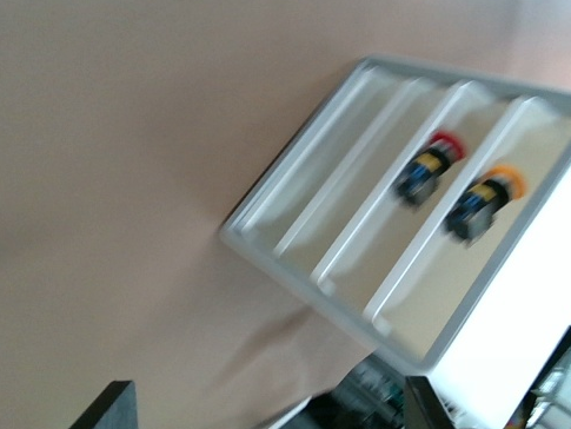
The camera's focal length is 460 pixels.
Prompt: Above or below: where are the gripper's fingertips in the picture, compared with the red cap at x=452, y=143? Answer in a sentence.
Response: The gripper's fingertips appear below the red cap at x=452, y=143 in the picture.

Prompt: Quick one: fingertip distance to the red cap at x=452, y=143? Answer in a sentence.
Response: That's about 34.9 centimetres.

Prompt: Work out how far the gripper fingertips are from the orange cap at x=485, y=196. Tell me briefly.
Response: Around 30.0 centimetres to the orange cap at x=485, y=196.

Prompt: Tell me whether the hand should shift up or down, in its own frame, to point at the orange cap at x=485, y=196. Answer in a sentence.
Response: The gripper should go up.

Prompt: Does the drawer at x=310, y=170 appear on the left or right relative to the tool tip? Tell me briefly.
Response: Right.

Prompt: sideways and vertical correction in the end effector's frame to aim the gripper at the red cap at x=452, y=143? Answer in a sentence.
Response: Go 15.7 centimetres to the right and 10.8 centimetres up.

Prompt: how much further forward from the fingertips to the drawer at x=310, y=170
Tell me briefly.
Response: 37.3 centimetres in the pointing direction.

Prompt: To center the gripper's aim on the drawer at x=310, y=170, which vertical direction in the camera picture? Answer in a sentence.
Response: That's a move up.

